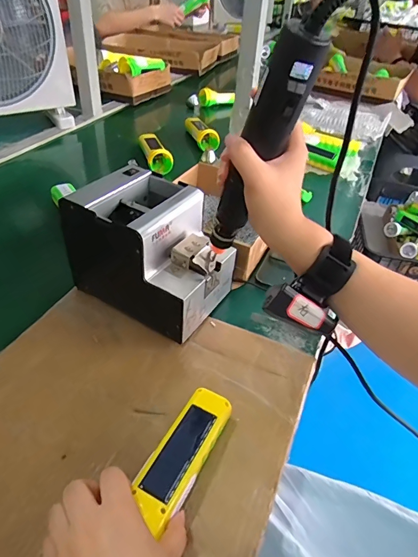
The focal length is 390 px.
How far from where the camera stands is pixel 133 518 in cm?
27.0

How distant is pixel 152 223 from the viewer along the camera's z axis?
43.1 centimetres

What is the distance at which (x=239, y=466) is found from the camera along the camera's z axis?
37.6 cm

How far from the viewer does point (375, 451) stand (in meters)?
0.531

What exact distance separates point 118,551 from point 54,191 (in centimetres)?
60.7

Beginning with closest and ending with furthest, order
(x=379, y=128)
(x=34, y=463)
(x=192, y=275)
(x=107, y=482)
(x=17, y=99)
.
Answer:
(x=107, y=482)
(x=34, y=463)
(x=192, y=275)
(x=17, y=99)
(x=379, y=128)

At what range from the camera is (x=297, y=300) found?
37.4 cm

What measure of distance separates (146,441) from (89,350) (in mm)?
131

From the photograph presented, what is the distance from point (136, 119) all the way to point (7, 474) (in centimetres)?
103.6

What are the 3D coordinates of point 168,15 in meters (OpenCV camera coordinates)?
(-0.166, -1.088, 1.613)

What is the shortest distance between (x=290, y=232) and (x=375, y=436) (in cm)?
34.4

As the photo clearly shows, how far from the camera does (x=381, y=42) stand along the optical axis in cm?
153.6

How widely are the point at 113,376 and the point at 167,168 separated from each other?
52.6 centimetres

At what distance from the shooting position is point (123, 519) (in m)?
0.267

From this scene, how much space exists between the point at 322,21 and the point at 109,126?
1062 mm

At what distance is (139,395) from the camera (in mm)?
425

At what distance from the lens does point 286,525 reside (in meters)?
0.398

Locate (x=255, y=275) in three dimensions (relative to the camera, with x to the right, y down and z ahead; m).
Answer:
(0.069, -0.004, 0.576)

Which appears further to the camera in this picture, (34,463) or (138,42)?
(138,42)

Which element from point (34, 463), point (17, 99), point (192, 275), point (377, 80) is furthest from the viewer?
point (377, 80)

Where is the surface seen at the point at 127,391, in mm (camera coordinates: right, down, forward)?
(-90, 124, 428)

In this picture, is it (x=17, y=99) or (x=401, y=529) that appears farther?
(x=17, y=99)

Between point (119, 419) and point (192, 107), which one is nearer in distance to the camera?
point (119, 419)
